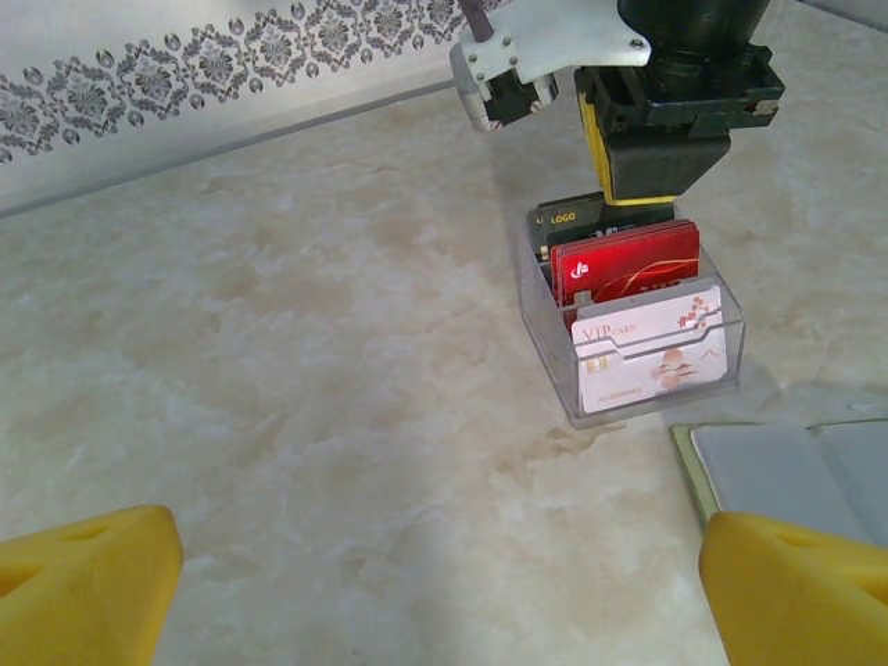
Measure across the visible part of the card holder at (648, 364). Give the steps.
Actual span ≈ 11.8 cm
Edge pixels: (529, 333), (723, 280)
Apparent span = √((723 − 529)² + (333 − 280)²) = 201 px
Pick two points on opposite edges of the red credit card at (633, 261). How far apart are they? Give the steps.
Actual span ≈ 9.0 cm
Edge pixels: (552, 280), (698, 247)
Apparent span = √((698 − 552)² + (280 − 247)²) = 150 px
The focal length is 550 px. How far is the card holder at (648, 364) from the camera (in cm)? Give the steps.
Distance from the camera = focal length × actual span ÷ apparent span = 550 × 11.8 ÷ 201 = 32.3 cm
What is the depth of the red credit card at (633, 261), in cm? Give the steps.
Distance from the camera = focal length × actual span ÷ apparent span = 550 × 9.0 ÷ 150 = 33.0 cm
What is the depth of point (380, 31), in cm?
56.3
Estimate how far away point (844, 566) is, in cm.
7.1
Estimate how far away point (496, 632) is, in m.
0.252
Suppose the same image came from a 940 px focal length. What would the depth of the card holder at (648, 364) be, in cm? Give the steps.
Distance from the camera = focal length × actual span ÷ apparent span = 940 × 11.8 ÷ 201 = 55.2 cm
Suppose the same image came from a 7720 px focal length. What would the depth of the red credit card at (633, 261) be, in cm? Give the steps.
Distance from the camera = focal length × actual span ÷ apparent span = 7720 × 9.0 ÷ 150 = 463.2 cm
